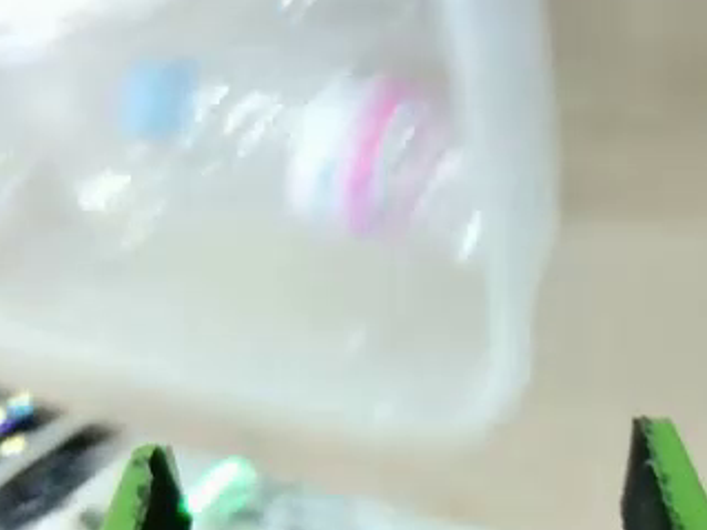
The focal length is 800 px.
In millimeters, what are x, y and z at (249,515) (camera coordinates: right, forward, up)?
(-118, 872, -281)

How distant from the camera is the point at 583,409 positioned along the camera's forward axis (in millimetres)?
434

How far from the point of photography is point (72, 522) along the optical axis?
766 millimetres

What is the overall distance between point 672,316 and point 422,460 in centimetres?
21.1

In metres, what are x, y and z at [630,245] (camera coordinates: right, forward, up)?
(0.134, 0.374, 0.010)

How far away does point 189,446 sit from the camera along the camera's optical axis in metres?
0.667

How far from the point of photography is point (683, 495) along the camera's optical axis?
120 millimetres

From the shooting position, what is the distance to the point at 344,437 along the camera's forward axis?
0.556 meters

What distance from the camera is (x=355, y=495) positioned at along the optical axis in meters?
0.577

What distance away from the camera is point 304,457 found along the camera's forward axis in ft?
1.932

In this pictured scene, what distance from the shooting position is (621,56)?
33.5cm

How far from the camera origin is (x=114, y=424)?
723mm

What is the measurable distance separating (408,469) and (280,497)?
1.223 feet

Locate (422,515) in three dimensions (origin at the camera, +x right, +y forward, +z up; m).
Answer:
(0.048, 0.552, -0.178)
